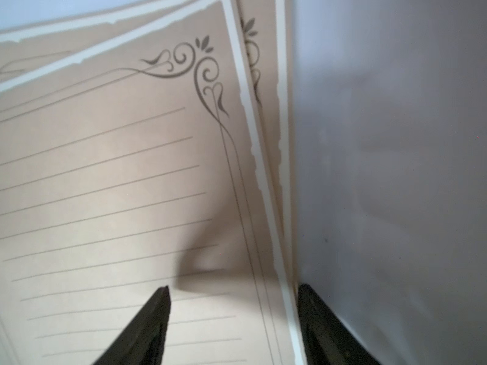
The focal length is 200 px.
Input: From the fingertips, how far forward (along the gripper axis) is the paper at (99, 199)?
(A) 1.2 cm (B) 2.2 cm (C) 4.3 cm
Output: (B) 2.2 cm
Input: Looking at the image, is the paper at (99, 199) situated on the gripper's left or right?
(A) right (B) left
Output: (B) left
Input: The paper at (99, 199) relative to the end effector axis, up/down, as seen from the wrist camera?
(A) 3.6 cm up (B) 3.6 cm down
Output: (A) 3.6 cm up
